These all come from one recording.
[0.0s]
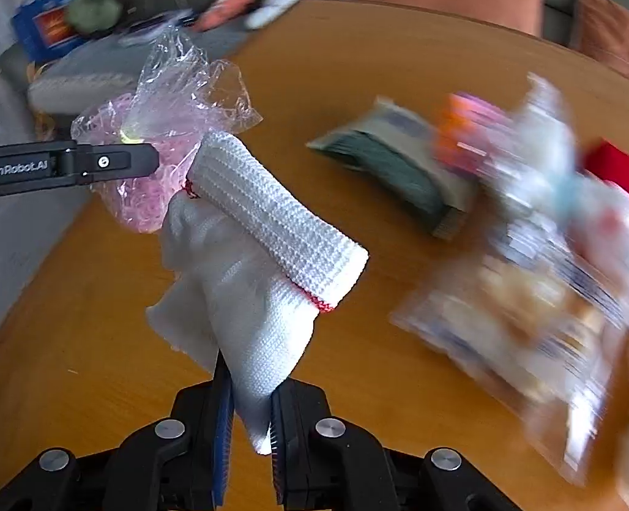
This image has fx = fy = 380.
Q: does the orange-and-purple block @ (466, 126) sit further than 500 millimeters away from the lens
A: No.
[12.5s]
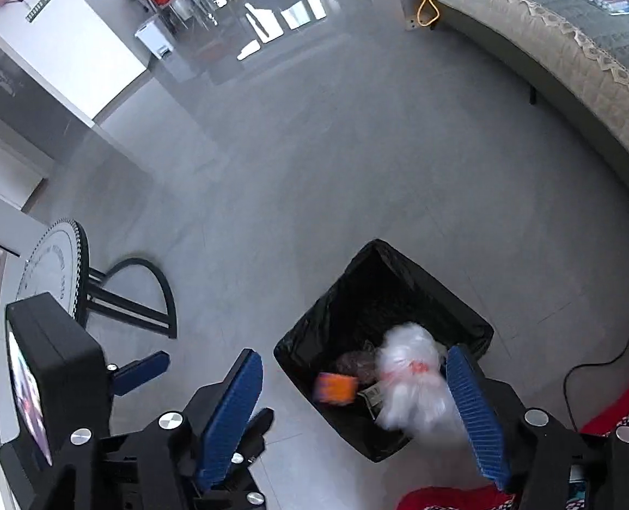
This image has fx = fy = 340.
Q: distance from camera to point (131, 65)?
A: Roughly 2142 millimeters from the viewpoint.
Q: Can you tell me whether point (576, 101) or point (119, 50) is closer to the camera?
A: I'd say point (576, 101).
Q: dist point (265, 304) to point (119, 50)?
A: Somewhere around 2510 millimeters.
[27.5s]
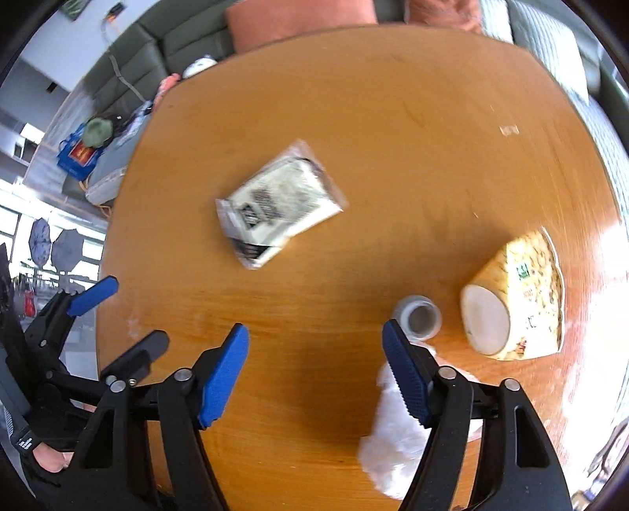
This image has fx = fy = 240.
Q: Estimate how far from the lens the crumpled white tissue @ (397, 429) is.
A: Depth: 109 millimeters.
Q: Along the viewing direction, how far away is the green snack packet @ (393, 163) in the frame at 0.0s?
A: I'd say 235 millimeters.
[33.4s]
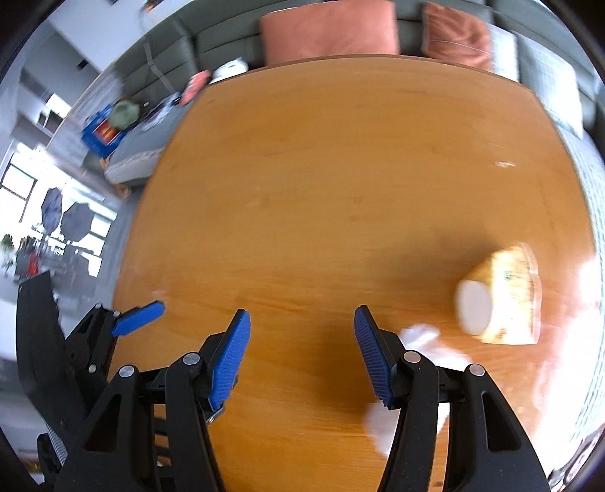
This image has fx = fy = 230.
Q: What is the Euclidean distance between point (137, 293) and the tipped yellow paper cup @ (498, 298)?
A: Approximately 417 millimeters.
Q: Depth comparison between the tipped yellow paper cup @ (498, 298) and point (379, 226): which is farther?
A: It's point (379, 226).
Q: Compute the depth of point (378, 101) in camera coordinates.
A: Roughly 253 millimeters from the viewpoint.
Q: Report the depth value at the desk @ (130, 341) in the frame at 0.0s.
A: 203 millimeters or so.
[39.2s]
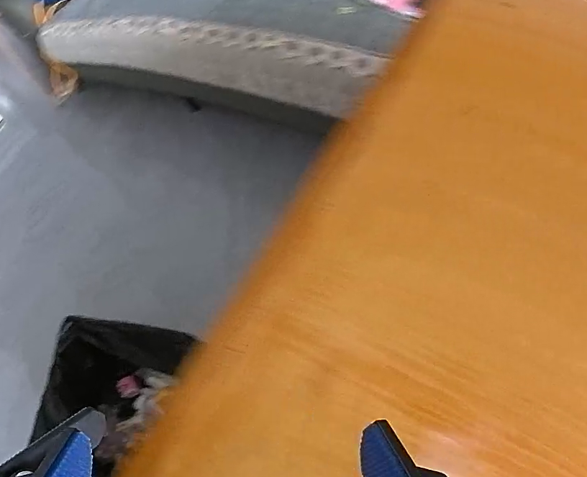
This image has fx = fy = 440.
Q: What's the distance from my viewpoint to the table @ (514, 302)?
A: Depth: 212 millimeters.
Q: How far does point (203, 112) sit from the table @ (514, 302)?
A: I get 1280 millimeters.
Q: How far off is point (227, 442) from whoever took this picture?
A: Roughly 203 millimeters from the viewpoint.
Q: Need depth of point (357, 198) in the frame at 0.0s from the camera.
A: Roughly 257 millimeters from the viewpoint.
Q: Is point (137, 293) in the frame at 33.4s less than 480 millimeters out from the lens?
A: Yes.
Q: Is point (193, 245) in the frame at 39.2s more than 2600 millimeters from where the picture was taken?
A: No.
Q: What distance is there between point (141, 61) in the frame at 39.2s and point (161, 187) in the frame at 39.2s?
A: Looks like 373 millimeters.
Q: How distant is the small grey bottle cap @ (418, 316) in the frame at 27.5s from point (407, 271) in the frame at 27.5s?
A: About 31 millimeters.
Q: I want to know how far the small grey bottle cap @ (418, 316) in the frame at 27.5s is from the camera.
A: The small grey bottle cap @ (418, 316) in the frame at 27.5s sits about 140 millimeters away.
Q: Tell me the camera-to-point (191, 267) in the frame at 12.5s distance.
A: I'd estimate 1157 millimeters.
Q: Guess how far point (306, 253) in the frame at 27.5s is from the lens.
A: About 175 millimeters from the camera.
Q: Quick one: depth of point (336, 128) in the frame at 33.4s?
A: 256 millimeters or so.
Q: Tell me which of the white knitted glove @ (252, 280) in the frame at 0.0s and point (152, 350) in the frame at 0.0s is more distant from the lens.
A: Point (152, 350) in the frame at 0.0s is deeper.
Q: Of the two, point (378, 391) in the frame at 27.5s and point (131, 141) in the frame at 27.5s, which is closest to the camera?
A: Point (378, 391) in the frame at 27.5s is in front.
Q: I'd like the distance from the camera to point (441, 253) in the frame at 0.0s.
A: Its depth is about 229 millimeters.
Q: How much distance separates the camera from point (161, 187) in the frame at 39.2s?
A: The camera is 1233 millimeters from point (161, 187) in the frame at 39.2s.
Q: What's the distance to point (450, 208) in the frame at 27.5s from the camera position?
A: Point (450, 208) in the frame at 27.5s sits about 152 millimeters away.
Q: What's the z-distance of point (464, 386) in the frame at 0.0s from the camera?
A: It's about 182 millimeters away.
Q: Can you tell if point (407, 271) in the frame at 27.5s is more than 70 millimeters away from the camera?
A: Yes.
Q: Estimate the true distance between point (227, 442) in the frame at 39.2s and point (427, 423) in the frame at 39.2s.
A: That's roughly 101 millimeters.
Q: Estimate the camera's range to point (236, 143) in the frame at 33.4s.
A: It's 297 millimeters away.
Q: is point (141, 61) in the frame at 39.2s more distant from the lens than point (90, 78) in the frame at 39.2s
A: No.
